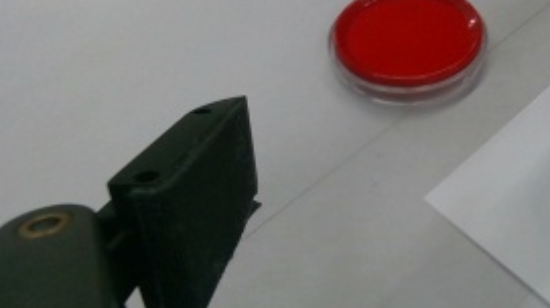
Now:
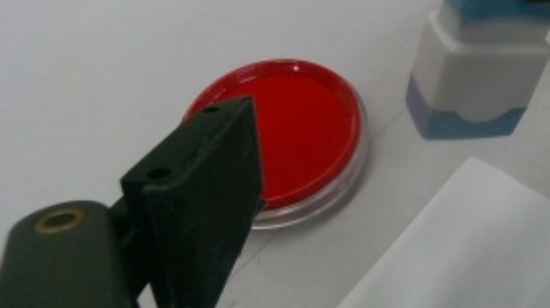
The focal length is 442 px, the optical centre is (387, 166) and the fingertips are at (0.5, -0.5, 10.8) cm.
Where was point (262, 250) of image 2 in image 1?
[400, 119]
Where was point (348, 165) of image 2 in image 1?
[472, 62]
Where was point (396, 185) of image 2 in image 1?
[508, 85]
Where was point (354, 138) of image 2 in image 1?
[475, 47]
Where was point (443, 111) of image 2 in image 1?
out of view
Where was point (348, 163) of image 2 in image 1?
[472, 61]
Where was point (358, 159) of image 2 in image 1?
[477, 62]
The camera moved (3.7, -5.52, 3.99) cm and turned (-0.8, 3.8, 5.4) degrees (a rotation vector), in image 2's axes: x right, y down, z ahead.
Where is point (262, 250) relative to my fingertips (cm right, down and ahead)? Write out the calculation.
In image 1: (400, 119)
Lens distortion: small
Corrected for the turn = (400, 119) rotated by (0.8, -3.8, -5.4) degrees = (366, 113)
Parallax in y = 113 - 250 = -137 px
Pixels from centre = 113 - 166 = -53 px
Depth = (focal length * move down - pixels from centre * move ahead) / parallax = (442 * (-5.52) - (-53) * 3.99) / (-137) = (-2439.84 - (-211.47)) / (-137) = -2228.37 / (-137) = 16.3 cm
Right of the camera = (x - centre x) * depth / focal length = (262 - 387) * 16.3 / 442 = -4.6 cm
Down from the camera = (y - centre y) * depth / focal length = (250 - 166) * 16.3 / 442 = 3.1 cm
Offset = (right, down, depth) - fingertips = (-4.6, 3.1, 16.3) - (0.5, -0.5, 10.8) = (-5.1, 3.6, 5.5) cm
Between the fingers? no
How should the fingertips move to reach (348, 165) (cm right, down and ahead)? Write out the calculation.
In image 1: (472, 62)
Lens distortion: small
Corrected for the turn = (472, 62) rotated by (0.8, -3.8, -5.4) degrees = (432, 50)
Parallax in y = 50 - 165 = -115 px
Pixels from centre = 50 - 166 = -116 px
Depth = (focal length * move down - pixels from centre * move ahead) / parallax = (442 * (-5.52) - (-116) * 3.99) / (-115) = (-2439.84 - (-462.84)) / (-115) = -1977 / (-115) = 17.2 cm
Right of the camera = (x - centre x) * depth / focal length = (348 - 387) * 17.2 / 442 = -1.5 cm
Down from the camera = (y - centre y) * depth / focal length = (165 - 166) * 17.2 / 442 = 0.0 cm
Offset = (right, down, depth) - fingertips = (-1.5, 0.0, 17.2) - (0.5, -0.5, 10.8) = (-2.0, 0.5, 6.4) cm
Between the fingers? no
